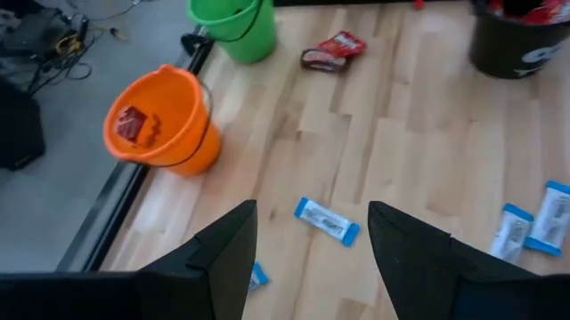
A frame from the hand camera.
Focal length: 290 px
The distance between the lens and the blue-and-white bar near (x=327, y=221) is 414 mm.
Between the blue-and-white bar near (x=327, y=221) and the point at (x=62, y=114), the distance is 2504 mm.
From the camera's viewpoint, the farther of the point at (x=27, y=112) and the point at (x=255, y=184) is the point at (x=27, y=112).
Seen from the camera, the point at (x=62, y=114) lies at a depth of 2148 mm.
The range from the camera to the point at (x=199, y=50) is 662 mm.
The point at (x=44, y=120) lies at roughly 2176 mm from the camera.
